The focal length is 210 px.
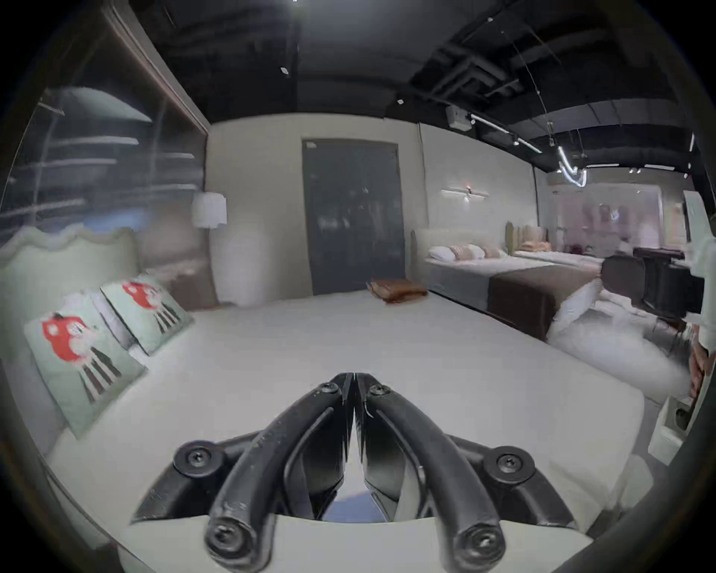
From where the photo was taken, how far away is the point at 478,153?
319.5 centimetres

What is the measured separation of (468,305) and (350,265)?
1670 millimetres

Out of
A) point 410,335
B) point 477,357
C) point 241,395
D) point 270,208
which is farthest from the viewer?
point 270,208

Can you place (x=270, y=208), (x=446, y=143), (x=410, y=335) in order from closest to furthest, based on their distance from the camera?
(x=410, y=335)
(x=270, y=208)
(x=446, y=143)

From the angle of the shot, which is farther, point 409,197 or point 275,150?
point 409,197

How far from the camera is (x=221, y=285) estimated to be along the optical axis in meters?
2.491

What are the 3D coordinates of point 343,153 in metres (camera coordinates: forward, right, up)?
(2.634, -0.219, 1.875)

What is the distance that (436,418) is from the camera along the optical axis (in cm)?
35.9

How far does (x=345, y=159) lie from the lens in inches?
104.76

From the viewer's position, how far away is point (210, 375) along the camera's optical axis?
20.08 inches

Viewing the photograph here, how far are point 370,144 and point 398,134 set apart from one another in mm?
543

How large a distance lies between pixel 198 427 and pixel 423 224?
11.253 ft

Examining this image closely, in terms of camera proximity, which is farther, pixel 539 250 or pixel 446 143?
pixel 539 250

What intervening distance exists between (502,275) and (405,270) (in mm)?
1699

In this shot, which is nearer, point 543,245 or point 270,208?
point 270,208

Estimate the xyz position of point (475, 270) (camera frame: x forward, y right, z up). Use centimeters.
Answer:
(200.0, 121.9, 16.6)

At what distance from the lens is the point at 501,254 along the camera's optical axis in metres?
2.990

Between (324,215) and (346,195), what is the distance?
43.1 cm

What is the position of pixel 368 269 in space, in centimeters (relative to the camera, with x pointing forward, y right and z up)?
(309.7, 13.9, 23.8)

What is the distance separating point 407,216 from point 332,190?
119.7cm

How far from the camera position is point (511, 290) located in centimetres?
150.4

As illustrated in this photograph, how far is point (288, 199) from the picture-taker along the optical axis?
2577 mm

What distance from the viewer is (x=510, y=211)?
3.625m
